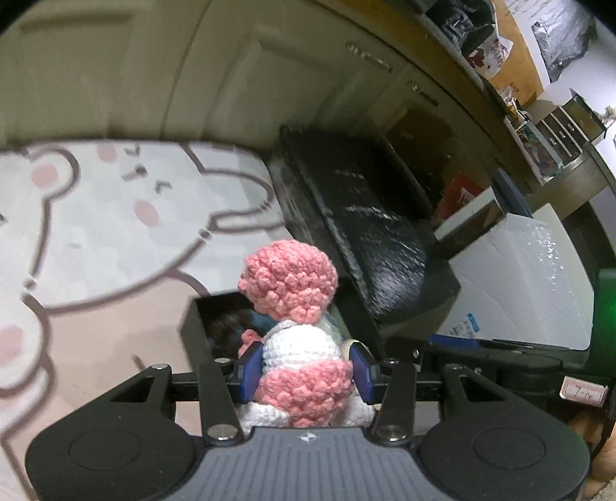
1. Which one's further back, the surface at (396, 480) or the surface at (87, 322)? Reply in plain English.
Of the surface at (396, 480) and the surface at (87, 322), the one sitting further away is the surface at (87, 322).
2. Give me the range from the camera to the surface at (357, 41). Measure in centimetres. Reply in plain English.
From the viewpoint of this photo, the surface at (357, 41) is 29.0cm away.
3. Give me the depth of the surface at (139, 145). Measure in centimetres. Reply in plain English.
From the viewpoint of this photo, the surface at (139, 145) is 31.3cm away.
